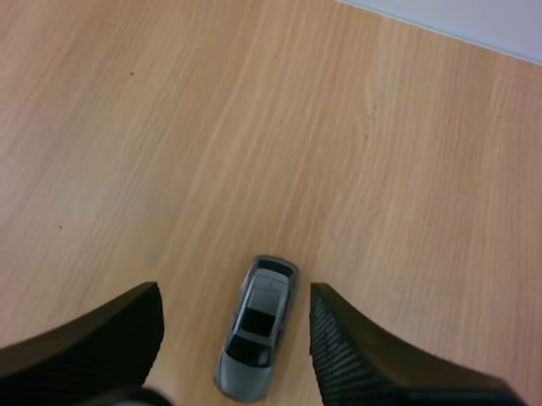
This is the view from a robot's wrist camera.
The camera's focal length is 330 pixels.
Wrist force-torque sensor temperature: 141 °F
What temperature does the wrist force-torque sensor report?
The wrist force-torque sensor reports a temperature of 141 °F.
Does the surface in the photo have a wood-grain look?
Yes, the surface has a wood-grain look.
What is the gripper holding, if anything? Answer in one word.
Nothing
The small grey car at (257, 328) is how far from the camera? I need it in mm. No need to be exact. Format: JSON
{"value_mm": 147}
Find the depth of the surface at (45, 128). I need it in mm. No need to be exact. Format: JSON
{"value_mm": 187}
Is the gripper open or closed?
It is open.
